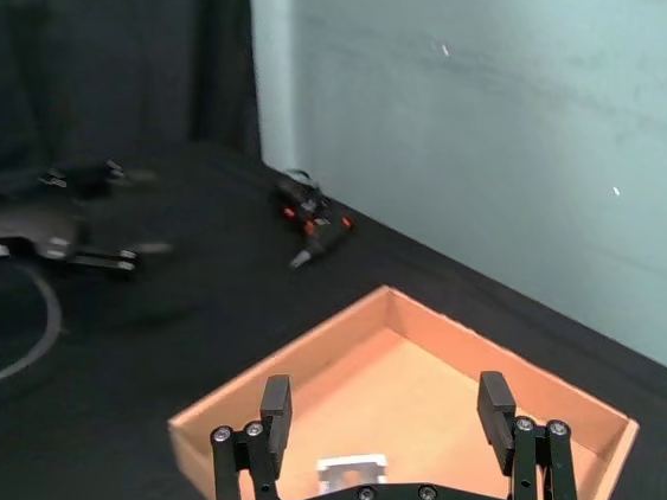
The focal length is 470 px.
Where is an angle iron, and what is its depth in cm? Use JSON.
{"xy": [351, 469], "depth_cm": 25.1}
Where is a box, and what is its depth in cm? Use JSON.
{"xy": [374, 403], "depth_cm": 33.6}
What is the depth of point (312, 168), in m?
1.141
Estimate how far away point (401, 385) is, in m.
0.352
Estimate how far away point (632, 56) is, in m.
0.576
